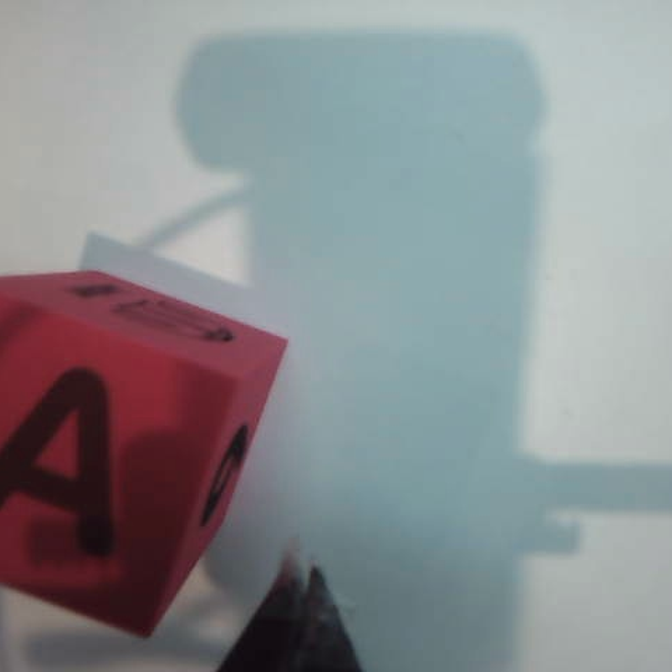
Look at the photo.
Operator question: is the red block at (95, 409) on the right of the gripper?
no
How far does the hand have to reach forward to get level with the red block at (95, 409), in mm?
26mm
